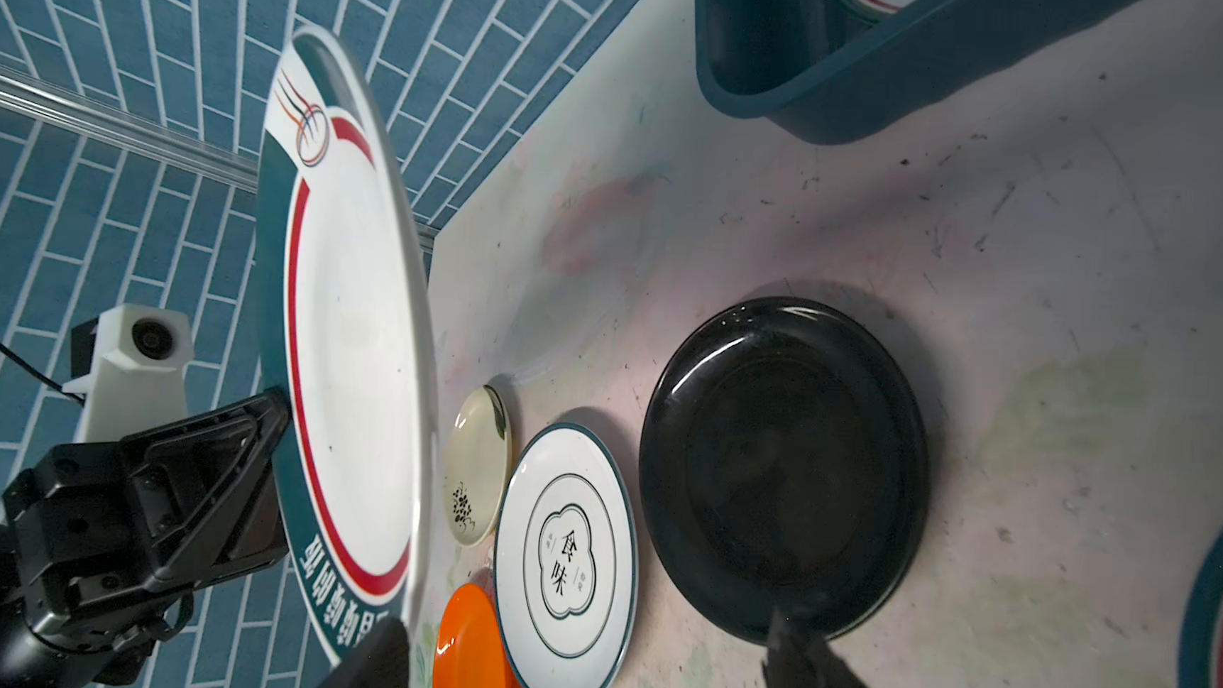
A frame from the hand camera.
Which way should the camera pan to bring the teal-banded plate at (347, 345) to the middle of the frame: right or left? left
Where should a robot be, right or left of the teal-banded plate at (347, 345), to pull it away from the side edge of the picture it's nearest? right
